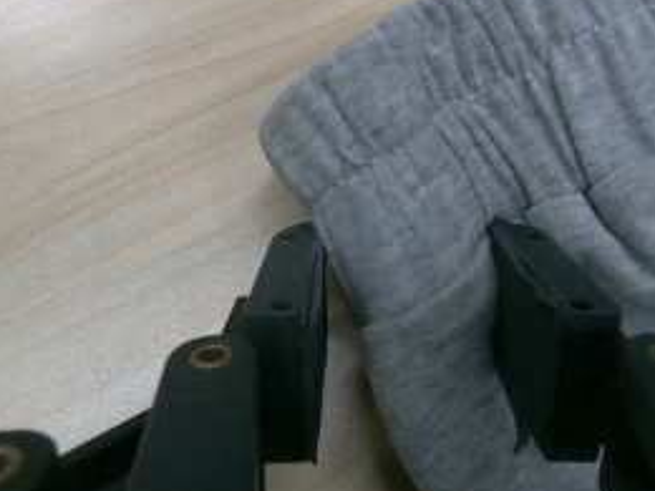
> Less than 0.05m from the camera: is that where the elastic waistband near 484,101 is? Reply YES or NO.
NO
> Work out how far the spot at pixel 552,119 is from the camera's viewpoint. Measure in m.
The spot at pixel 552,119 sits about 0.099m away.
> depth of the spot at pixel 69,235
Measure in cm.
The depth is 11.9cm.
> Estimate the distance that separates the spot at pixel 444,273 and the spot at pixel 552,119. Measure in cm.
approx 3.8cm
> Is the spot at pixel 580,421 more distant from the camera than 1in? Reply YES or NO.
YES
